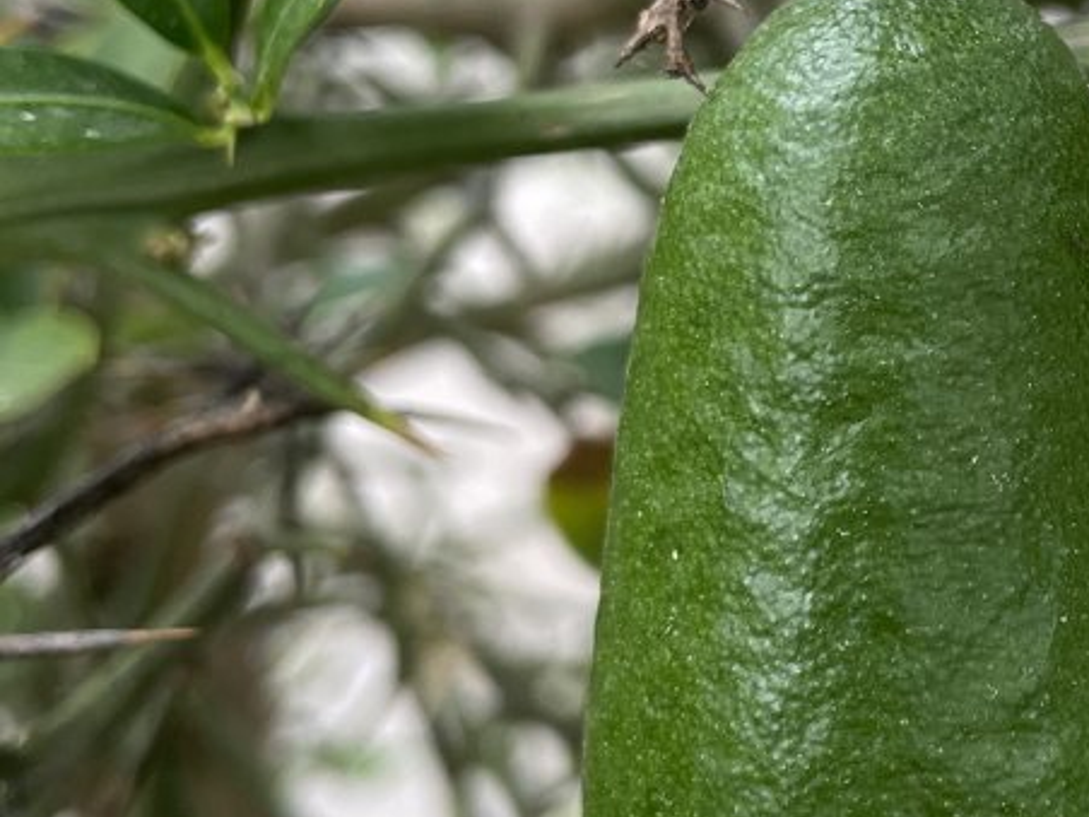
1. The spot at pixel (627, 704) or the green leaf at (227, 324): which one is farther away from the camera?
the green leaf at (227, 324)
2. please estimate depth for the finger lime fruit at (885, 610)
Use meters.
~0.148 m
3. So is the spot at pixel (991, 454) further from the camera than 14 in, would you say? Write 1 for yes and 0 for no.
0
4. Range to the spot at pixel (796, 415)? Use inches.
~5.8 in
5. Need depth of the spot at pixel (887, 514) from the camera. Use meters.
~0.148 m
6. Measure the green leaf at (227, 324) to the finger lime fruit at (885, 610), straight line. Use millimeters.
~49 mm
